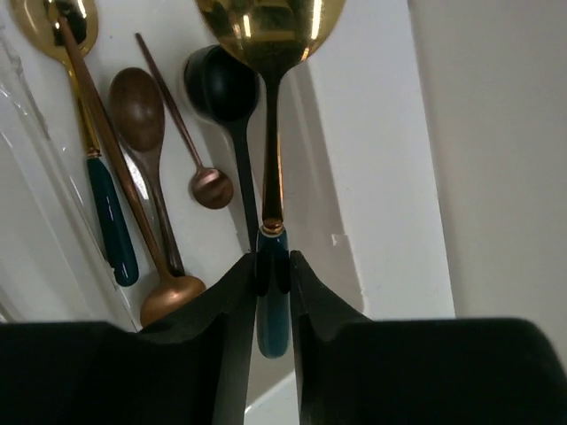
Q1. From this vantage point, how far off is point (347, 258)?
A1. 0.229 m.

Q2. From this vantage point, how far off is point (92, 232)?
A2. 0.214 m.

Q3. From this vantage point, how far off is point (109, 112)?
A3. 0.208 m.

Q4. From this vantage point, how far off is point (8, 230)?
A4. 0.190 m.

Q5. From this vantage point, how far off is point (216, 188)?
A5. 0.252 m.

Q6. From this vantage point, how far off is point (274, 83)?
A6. 0.108 m.

